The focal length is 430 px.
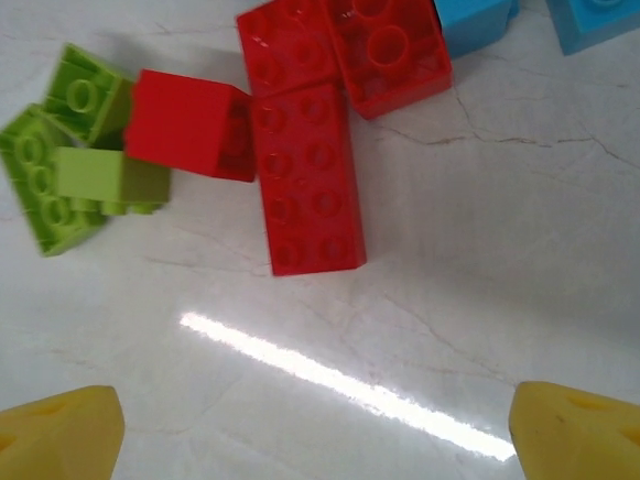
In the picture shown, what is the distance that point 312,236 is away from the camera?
0.495 feet

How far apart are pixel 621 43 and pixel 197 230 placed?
6.48 inches

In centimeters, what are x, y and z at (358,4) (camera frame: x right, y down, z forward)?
(1.2, -7.5, 13.8)

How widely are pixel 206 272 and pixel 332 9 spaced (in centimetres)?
11.3

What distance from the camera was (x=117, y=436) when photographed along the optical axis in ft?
0.297

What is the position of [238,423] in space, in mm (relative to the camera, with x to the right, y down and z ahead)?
(-35, 80, 185)

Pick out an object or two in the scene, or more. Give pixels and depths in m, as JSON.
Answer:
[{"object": "long red brick", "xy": [306, 176], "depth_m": 0.150}]

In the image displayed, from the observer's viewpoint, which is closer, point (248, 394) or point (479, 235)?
point (479, 235)

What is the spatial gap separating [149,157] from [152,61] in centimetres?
6.0

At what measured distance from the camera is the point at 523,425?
89mm

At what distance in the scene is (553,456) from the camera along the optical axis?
3.12 inches

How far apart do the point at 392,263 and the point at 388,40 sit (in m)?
0.076

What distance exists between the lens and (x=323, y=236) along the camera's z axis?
0.149m

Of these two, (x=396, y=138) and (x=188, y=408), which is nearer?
(x=396, y=138)

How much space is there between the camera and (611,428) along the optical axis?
69 millimetres

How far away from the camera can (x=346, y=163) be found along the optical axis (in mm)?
150

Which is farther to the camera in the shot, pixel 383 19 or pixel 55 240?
pixel 55 240

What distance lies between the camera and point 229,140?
0.149 metres
